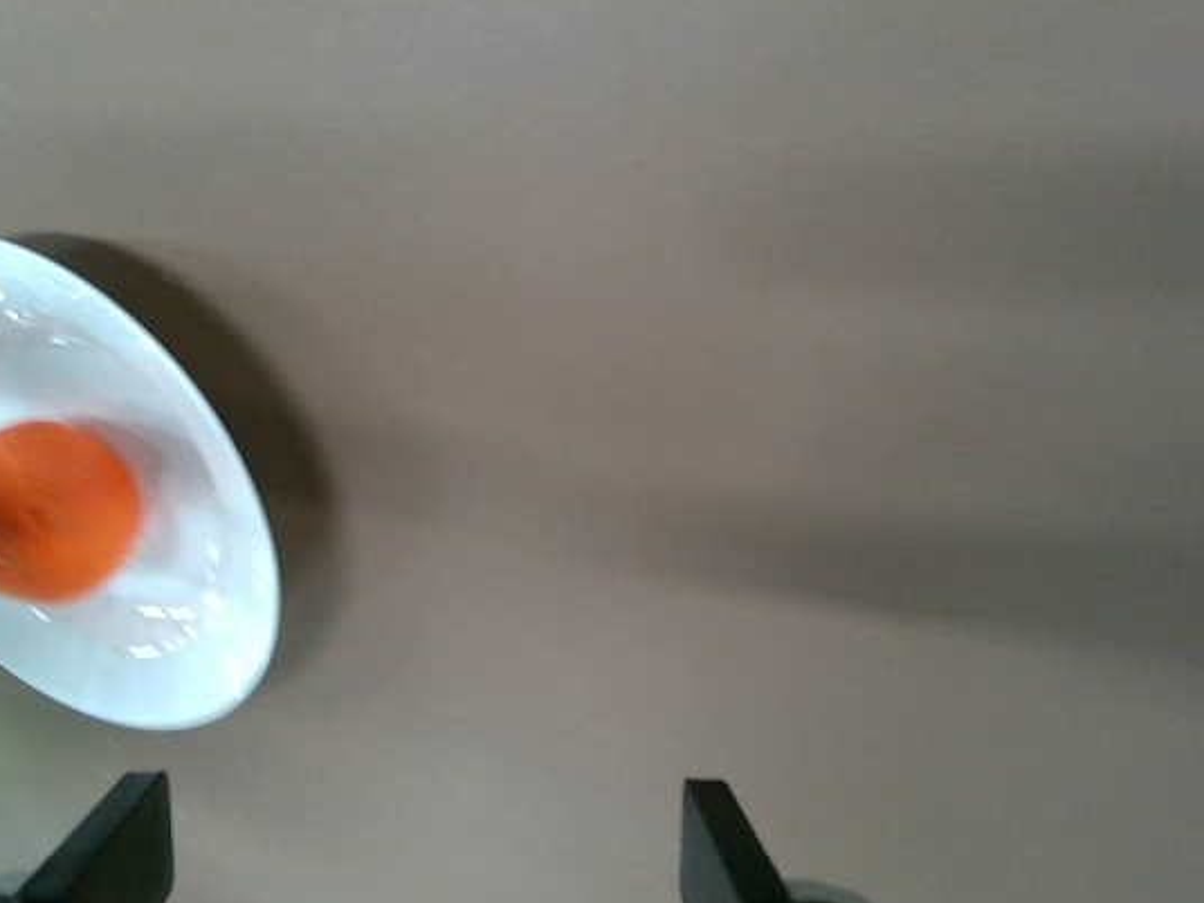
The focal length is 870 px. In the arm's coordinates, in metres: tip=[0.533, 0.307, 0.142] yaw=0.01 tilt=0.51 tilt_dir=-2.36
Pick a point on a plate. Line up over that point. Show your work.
Plate: at (196, 600)
Spot straight below the gripper: (613, 483)
Offset right in the picture ≈ -0.171 m
Offset up in the picture ≈ -0.079 m
Picture right, in the arm's axes = (cos(yaw), sin(yaw)) = (cos(0.01), sin(0.01)) = (1.000, 0.010)
Picture up, in the arm's axes = (-sin(yaw), cos(yaw)) = (-0.010, 1.000)
Move = offset right × picture right + offset up × picture up = -0.171 × (1.000, 0.010) + (-0.079) × (-0.010, 1.000) = (-0.170, -0.081) m
Goal = tip + move = (0.533, 0.307) + (-0.170, -0.081) = (0.363, 0.226) m
Distance to move = √((-0.170)² + (-0.081)²) = 0.188 m
Lined up before moving (within 0.02 m)? 0.188 ≥ 0.02, so no
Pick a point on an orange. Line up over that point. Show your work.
Orange: at (41, 511)
Spot straight below the gripper: (613, 483)
Offset right in the picture ≈ -0.207 m
Offset up in the picture ≈ -0.027 m
Picture right, in the arm's axes = (cos(yaw), sin(yaw)) = (cos(0.01), sin(0.01)) = (1.000, 0.010)
Picture up, in the arm's axes = (-sin(yaw), cos(yaw)) = (-0.010, 1.000)
Move = offset right × picture right + offset up × picture up = -0.207 × (1.000, 0.010) + (-0.027) × (-0.010, 1.000) = (-0.207, -0.029) m
Goal = tip + move = (0.533, 0.307) + (-0.207, -0.029) = (0.326, 0.278) m
Distance to move = √((-0.207)² + (-0.029)²) = 0.209 m
Lined up before moving (within 0.02 m)? 0.209 ≥ 0.02, so no
